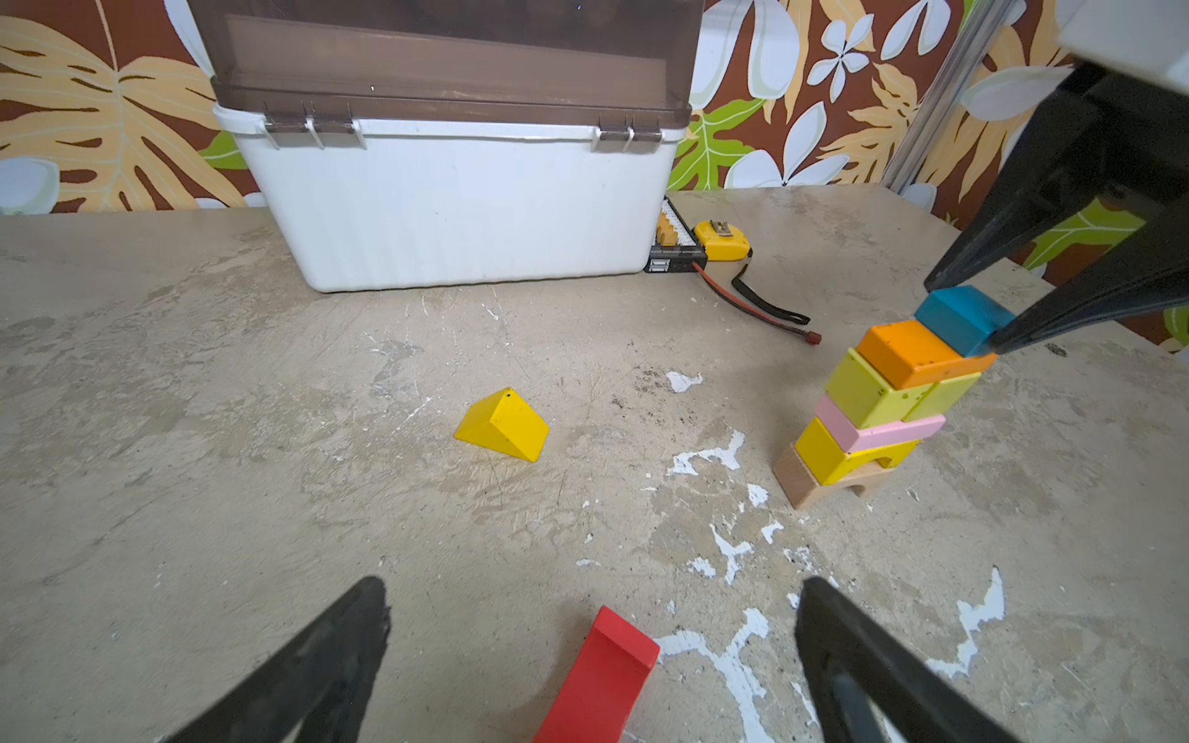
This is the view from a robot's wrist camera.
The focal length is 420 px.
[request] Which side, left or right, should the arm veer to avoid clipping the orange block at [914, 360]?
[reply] Left.
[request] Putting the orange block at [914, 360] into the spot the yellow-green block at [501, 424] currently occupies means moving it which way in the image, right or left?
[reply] Left.
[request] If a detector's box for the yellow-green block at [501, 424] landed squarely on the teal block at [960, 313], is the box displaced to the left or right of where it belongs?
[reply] Right.
